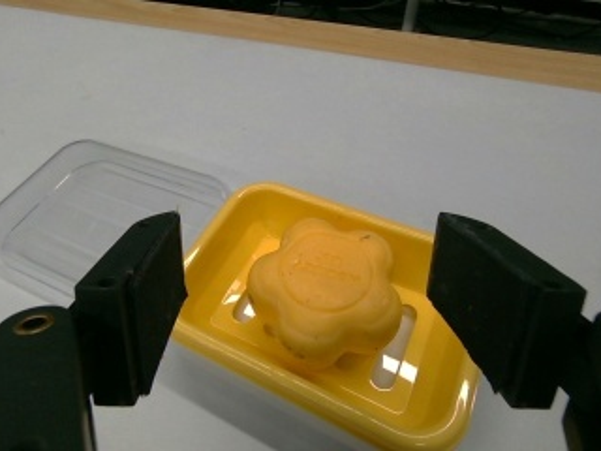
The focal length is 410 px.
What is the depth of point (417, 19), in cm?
161.3
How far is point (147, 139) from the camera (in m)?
0.299
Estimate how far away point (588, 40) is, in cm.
145.8
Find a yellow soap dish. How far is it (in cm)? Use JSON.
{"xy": [344, 374], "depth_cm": 17.5}
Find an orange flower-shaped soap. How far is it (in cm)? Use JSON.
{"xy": [325, 288], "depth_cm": 16.0}
